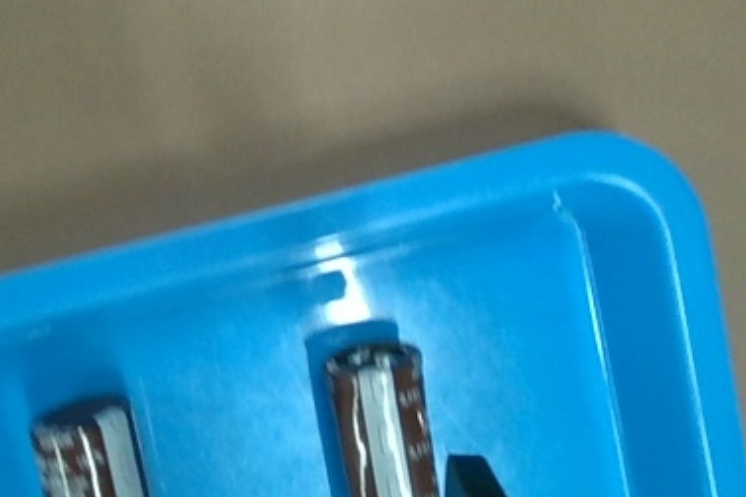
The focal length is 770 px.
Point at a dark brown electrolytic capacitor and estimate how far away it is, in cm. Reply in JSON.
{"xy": [376, 381], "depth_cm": 21.5}
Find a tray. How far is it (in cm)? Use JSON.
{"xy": [545, 268], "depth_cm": 24.6}
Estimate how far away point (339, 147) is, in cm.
23.8
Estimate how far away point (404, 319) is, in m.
0.243
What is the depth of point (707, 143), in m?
0.248
